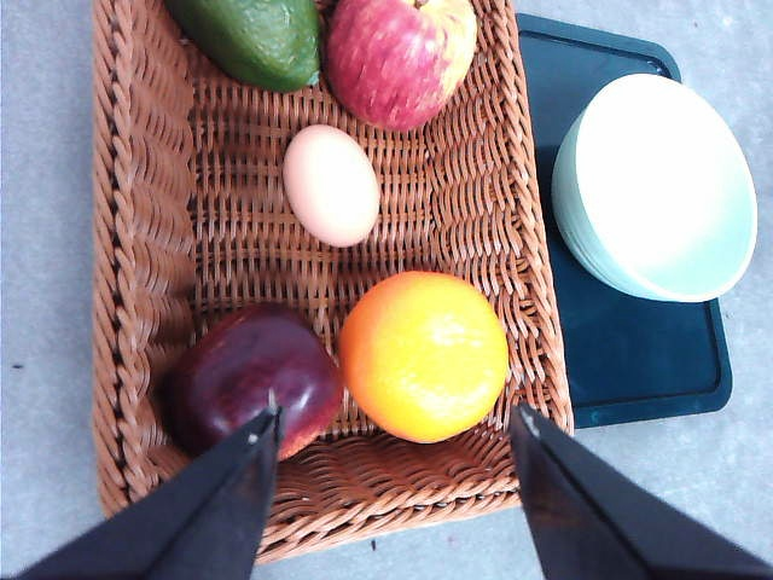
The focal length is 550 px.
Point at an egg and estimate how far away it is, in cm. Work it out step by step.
Location: (332, 185)
Opposite edges: (311, 125), (351, 246)
Apparent span = sqrt((351 - 311)^2 + (246 - 125)^2) = 127 px
Actual span ≈ 5.9 cm
Distance = focal length * actual span / apparent span = 550 * 5.9 / 127 = 25.6 cm
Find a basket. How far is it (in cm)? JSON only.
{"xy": [132, 216], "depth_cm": 20.2}
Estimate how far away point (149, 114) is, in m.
0.23
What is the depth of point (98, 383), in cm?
19.0
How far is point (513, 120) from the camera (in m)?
0.28
